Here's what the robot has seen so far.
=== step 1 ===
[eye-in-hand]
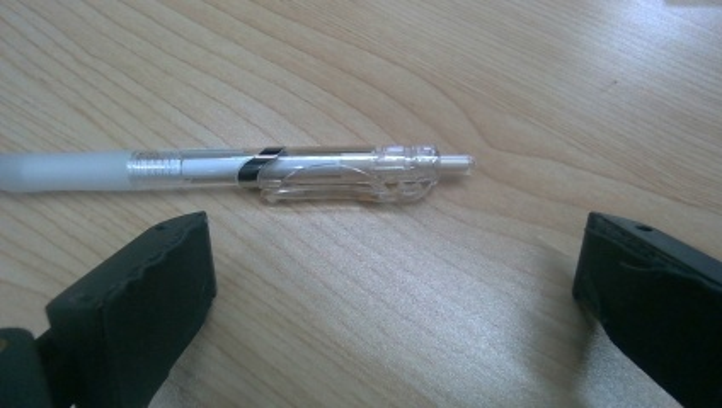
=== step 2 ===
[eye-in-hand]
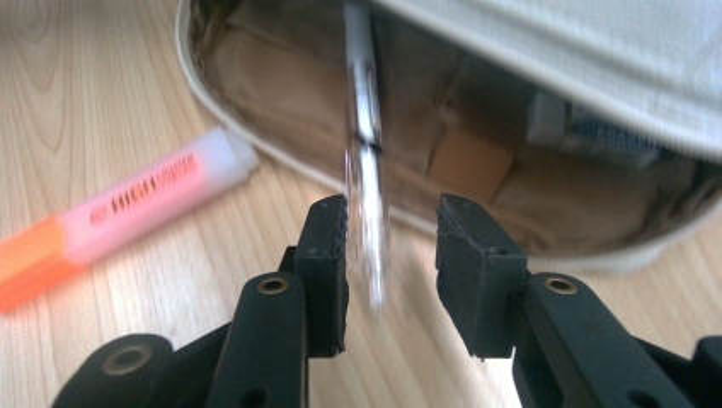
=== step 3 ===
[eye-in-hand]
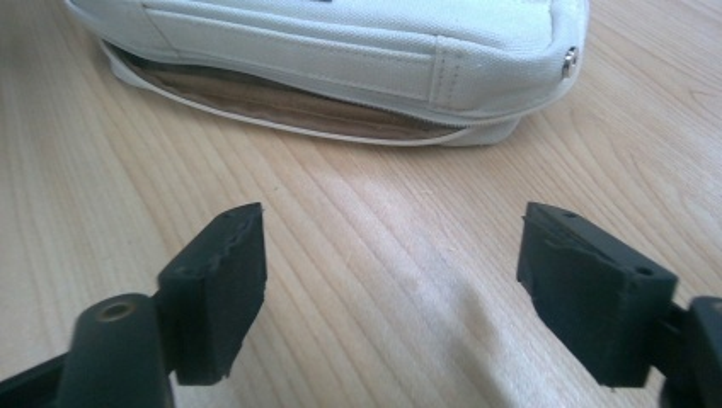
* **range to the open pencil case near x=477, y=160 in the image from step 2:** 13.2 cm
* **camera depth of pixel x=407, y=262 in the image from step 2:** 13.9 cm
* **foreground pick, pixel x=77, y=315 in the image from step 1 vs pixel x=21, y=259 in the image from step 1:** pixel x=77, y=315 in the image from step 1
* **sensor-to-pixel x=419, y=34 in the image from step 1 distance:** 13.9 cm
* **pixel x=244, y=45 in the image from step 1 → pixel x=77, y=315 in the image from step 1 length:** 11.5 cm
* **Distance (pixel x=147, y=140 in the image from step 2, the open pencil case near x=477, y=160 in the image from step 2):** 14.6 cm
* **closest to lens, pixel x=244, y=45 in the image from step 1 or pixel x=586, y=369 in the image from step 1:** pixel x=586, y=369 in the image from step 1
